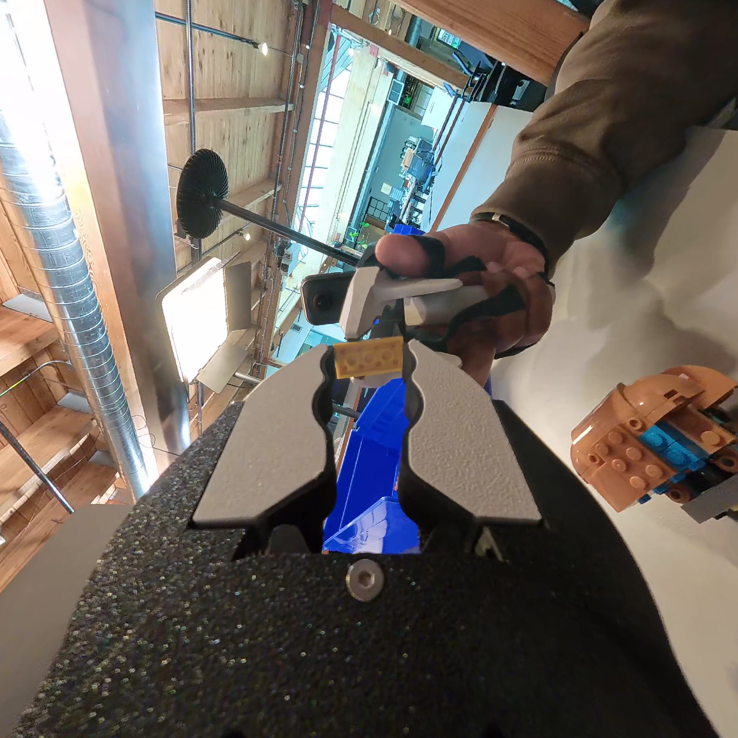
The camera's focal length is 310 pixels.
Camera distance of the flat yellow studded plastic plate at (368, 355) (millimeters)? That's 138 mm.
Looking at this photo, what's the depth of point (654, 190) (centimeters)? 24.1 cm from the camera.
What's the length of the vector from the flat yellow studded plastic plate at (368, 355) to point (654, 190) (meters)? The distance is about 0.279 m.
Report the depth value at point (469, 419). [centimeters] The camera is 8.6 cm from point (469, 419).
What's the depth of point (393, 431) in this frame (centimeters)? 55.6 cm from the camera.
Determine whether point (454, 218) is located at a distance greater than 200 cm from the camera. No
